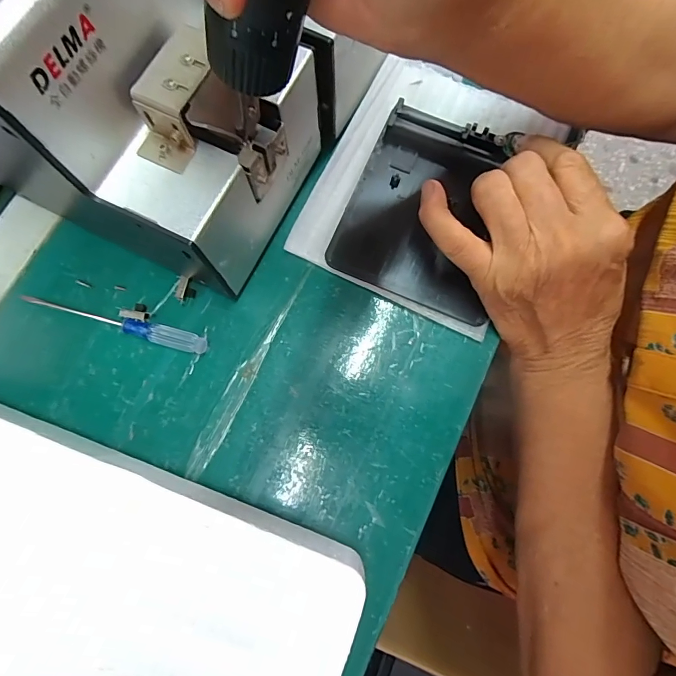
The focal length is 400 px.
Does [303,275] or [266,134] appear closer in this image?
[266,134]

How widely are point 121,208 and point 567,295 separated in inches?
9.27

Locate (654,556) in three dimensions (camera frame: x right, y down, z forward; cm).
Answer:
(16.0, 11.1, 20.3)

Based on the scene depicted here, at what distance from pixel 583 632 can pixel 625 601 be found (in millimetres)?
31

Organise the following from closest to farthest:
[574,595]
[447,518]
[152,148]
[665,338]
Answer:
[152,148]
[665,338]
[574,595]
[447,518]

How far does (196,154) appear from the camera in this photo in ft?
0.639

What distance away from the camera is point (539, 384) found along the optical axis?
25.2cm

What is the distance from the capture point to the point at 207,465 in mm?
240

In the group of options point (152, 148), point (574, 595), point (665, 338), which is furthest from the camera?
point (574, 595)

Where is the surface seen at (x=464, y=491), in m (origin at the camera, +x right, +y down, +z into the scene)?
(0.122, 0.149, 0.389)

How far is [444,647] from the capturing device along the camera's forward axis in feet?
1.487

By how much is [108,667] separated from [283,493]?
0.114 metres

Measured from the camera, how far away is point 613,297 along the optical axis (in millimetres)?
230

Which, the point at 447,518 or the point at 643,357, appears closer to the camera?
the point at 643,357

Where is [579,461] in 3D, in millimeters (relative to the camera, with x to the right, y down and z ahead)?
(146, 74, 242)

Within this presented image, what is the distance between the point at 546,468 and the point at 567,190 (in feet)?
0.543

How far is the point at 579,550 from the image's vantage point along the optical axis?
24.1 cm

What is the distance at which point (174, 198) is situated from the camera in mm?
192

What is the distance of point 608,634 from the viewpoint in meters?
0.231

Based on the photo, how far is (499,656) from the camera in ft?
1.510

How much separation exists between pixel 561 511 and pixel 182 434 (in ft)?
0.779

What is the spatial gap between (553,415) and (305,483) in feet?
0.516

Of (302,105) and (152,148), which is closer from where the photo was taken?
(152,148)
